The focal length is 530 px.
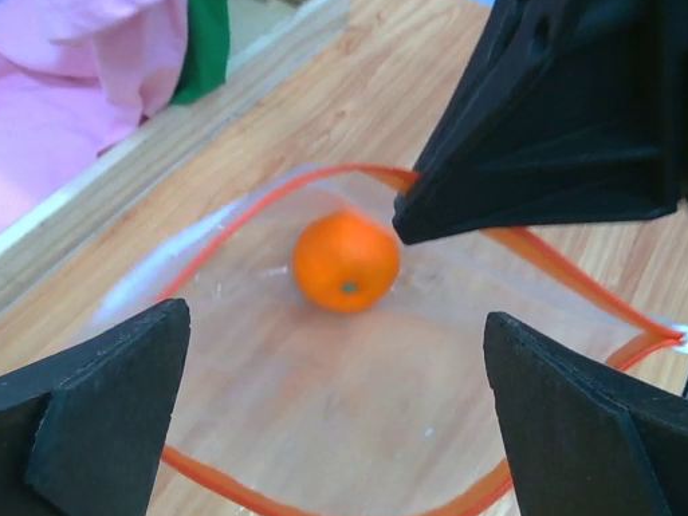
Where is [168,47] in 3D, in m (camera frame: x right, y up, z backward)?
(-0.127, 0.153, -0.374)

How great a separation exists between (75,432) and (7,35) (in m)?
0.535

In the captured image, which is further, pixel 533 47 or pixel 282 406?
pixel 282 406

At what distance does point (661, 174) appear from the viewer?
135mm

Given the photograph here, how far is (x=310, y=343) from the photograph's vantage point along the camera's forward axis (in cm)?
39.4

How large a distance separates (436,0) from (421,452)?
20.75 inches

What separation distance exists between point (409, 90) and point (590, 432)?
50.2 centimetres

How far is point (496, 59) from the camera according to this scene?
0.137 metres

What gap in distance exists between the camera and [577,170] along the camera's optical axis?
0.484 ft

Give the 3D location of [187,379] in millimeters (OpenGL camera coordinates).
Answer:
(-113, -88, -376)

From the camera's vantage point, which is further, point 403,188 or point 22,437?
point 403,188

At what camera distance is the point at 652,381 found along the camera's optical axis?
1.273 ft

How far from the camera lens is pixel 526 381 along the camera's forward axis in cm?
11.5

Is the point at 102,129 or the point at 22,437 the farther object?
the point at 102,129

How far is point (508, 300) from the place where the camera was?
16.50 inches

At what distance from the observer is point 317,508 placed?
33.5cm

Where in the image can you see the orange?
[346,260]

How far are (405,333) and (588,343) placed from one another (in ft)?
0.460
